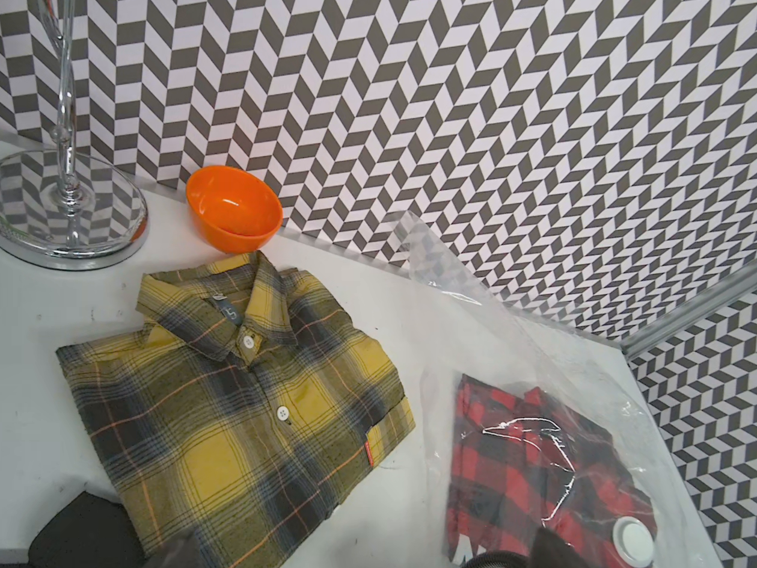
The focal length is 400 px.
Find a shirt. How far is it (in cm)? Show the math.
Position in the image: (244, 407)
Opposite edges: (122, 502), (345, 311)
Span in pixels = sqrt((345 - 122)**2 + (502 - 311)**2) = 294 px
Physical span ~ 27.6 cm
Distance = focal length * physical span / span in pixels = 400 * 27.6 / 294 = 37.6 cm
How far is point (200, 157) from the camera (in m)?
0.498
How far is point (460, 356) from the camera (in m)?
0.600
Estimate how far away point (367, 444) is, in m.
0.423
